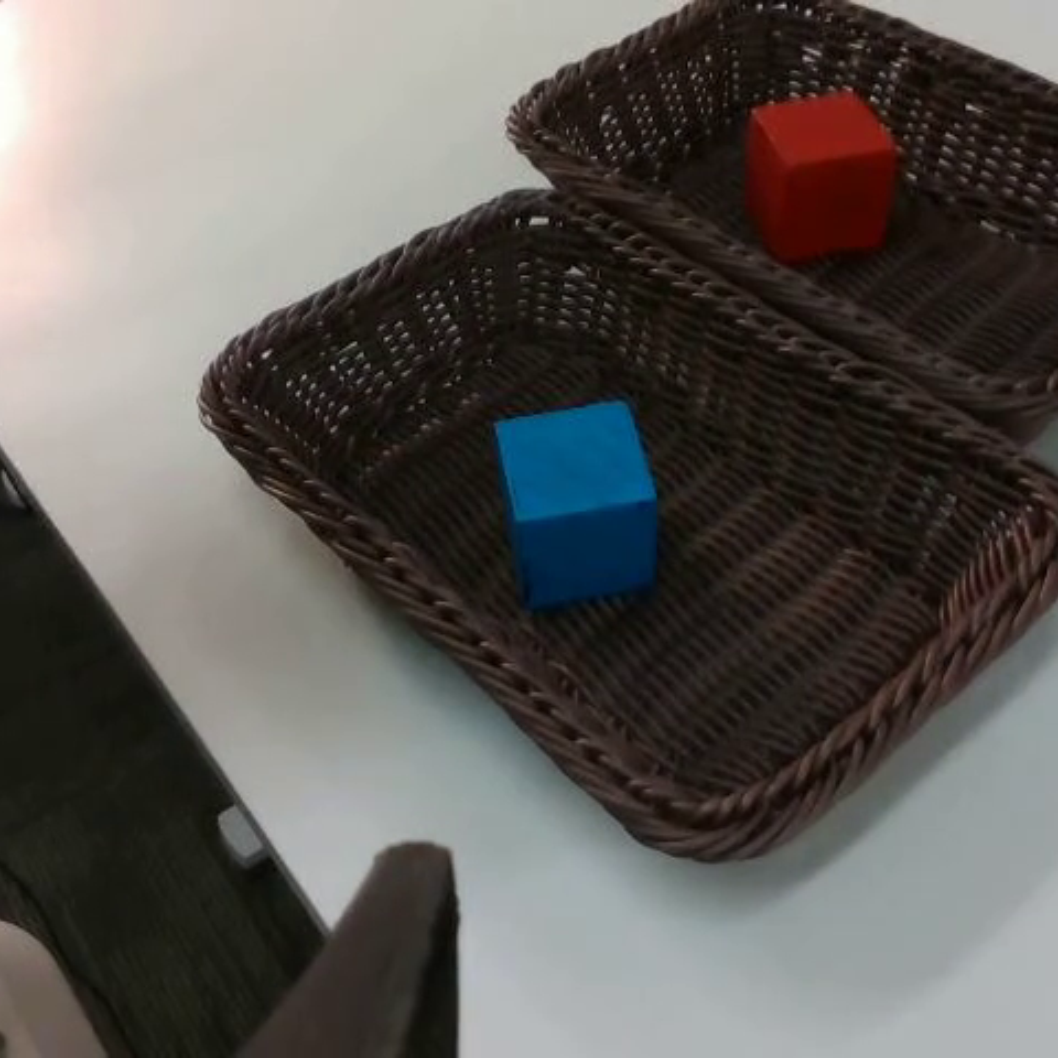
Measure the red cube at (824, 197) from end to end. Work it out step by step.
Physical size ≈ 6.6 cm
Opposite edges: (808, 100), (833, 252)
Size in the image = √((833 - 808)² + (252 - 100)²) = 154 px
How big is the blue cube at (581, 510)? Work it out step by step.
Physical size ≈ 6.8 cm
Opposite edges: (564, 410), (597, 596)
Size in the image = √((597 - 564)² + (596 - 410)²) = 189 px
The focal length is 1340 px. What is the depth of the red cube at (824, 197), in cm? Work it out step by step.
Distance = focal length · physical size / size in the image = 1340 · 6.6 / 154 = 57.4 cm
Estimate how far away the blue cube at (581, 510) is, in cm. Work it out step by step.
Distance = focal length · physical size / size in the image = 1340 · 6.8 / 189 = 48.2 cm
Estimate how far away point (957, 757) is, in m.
0.448
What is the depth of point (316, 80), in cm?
76.7
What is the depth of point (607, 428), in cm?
47.1
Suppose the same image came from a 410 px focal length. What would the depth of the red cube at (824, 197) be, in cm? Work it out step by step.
Distance = focal length · physical size / size in the image = 410 · 6.6 / 154 = 17.6 cm
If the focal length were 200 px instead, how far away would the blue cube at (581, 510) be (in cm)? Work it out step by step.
Distance = focal length · physical size / size in the image = 200 · 6.8 / 189 = 7.2 cm
